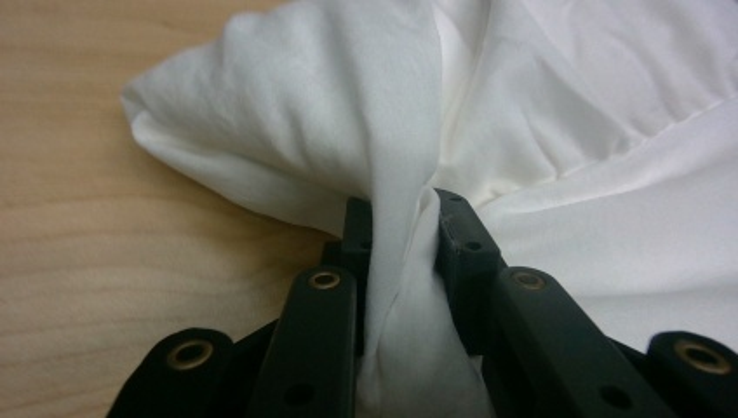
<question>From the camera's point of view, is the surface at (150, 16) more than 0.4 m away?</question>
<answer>No</answer>
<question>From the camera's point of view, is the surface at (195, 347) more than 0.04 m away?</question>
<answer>Yes</answer>
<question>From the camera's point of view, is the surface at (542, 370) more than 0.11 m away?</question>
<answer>No</answer>
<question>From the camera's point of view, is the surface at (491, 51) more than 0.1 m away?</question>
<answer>Yes</answer>
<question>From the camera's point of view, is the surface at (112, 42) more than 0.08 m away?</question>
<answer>Yes</answer>
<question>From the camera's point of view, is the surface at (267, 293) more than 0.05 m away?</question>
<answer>Yes</answer>
